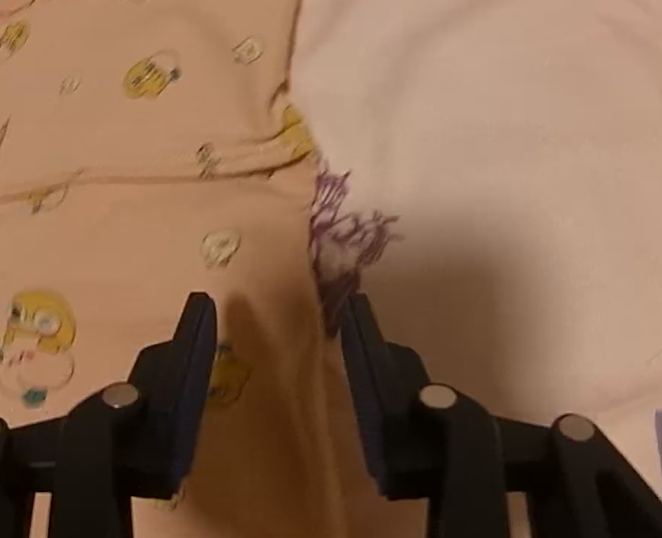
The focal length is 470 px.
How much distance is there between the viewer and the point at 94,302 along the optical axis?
0.15 meters

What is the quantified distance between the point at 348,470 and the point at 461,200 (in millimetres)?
95

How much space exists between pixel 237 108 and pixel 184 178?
33 mm

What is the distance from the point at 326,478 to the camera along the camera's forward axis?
0.442ft

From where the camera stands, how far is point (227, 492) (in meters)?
0.14

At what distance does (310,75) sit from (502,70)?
0.256 ft

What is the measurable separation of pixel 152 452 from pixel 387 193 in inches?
4.53

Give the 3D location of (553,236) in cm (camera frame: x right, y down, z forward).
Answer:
(7.6, -0.8, 14.8)

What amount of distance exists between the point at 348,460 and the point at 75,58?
0.700 ft

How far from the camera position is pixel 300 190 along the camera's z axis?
162 millimetres

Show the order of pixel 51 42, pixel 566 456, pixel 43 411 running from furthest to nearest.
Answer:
1. pixel 51 42
2. pixel 43 411
3. pixel 566 456

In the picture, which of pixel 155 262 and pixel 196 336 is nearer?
pixel 196 336

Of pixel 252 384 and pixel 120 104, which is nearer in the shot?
pixel 252 384

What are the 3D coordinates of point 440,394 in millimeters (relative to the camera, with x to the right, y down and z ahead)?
(21, 24, 85)

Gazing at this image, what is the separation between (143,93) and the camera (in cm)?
17.4

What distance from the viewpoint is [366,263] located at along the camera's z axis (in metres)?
0.15

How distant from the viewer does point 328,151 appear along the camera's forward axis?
16.6cm

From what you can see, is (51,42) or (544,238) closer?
(544,238)

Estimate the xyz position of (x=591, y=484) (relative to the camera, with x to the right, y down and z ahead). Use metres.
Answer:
(0.044, 0.037, 0.064)

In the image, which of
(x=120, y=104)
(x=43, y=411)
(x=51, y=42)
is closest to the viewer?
(x=43, y=411)

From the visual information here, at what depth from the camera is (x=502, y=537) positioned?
55 mm

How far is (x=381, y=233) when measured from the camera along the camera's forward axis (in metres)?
0.16

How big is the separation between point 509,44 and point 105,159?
0.564 feet
